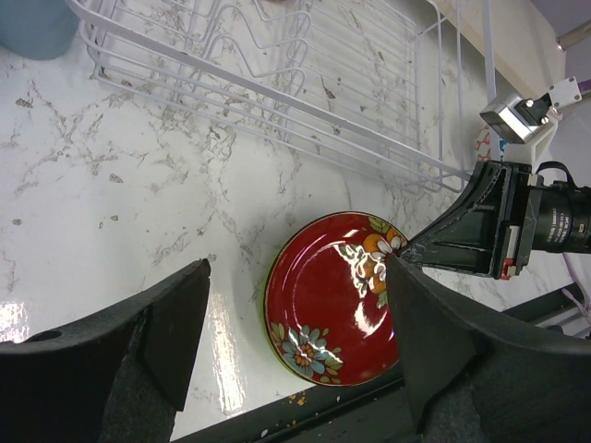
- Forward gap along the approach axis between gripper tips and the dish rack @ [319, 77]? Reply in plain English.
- The gripper's remaining advance to be level with the dish rack @ [319, 77] is 33.1 centimeters.
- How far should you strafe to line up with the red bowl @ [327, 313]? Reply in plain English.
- Measured left/right from the fingertips, the red bowl @ [327, 313] sits 2.7 centimeters right.
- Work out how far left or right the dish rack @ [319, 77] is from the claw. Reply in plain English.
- Compared with the fingertips, the dish rack @ [319, 77] sits off to the side by 2.5 centimeters right.
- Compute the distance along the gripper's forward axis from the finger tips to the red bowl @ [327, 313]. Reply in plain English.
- The axial distance from the jaws to the red bowl @ [327, 313] is 7.2 centimeters.
